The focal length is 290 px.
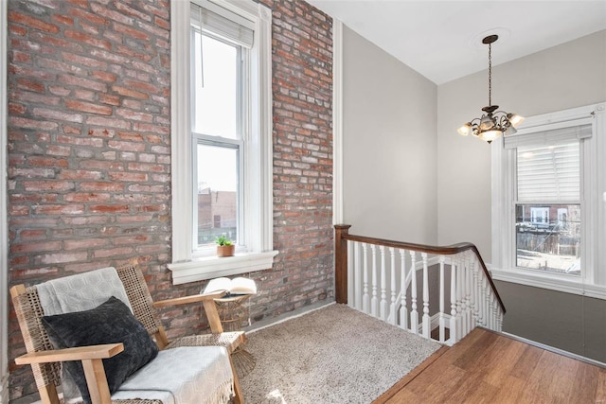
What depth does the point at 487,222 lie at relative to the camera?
162 inches

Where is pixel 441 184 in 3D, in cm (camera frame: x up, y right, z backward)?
(29, 223, -462)

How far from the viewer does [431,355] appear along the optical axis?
2.07m

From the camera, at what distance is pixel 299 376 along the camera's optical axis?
182cm

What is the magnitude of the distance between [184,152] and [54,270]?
1020mm

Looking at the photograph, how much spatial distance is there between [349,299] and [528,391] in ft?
5.08

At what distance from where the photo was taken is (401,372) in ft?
6.15

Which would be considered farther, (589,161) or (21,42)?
(589,161)

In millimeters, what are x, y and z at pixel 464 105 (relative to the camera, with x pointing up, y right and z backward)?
(1463, 2445, -4352)

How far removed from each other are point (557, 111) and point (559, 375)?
123 inches

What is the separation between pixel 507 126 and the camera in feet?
9.63

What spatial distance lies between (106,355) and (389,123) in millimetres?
3681

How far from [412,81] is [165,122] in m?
3.57

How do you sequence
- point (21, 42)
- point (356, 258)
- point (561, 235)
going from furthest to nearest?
point (561, 235), point (356, 258), point (21, 42)

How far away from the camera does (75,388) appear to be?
4.29 feet

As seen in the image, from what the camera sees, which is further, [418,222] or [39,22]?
[418,222]

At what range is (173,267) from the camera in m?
1.99

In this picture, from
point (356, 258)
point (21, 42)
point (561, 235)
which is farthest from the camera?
point (561, 235)

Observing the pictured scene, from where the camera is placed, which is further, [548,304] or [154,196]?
[548,304]

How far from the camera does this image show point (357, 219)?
3.36 metres

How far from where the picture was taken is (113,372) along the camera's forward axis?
1.21m

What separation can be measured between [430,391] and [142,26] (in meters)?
2.94

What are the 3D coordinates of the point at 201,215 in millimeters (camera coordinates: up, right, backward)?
(-106, -814, -2297)
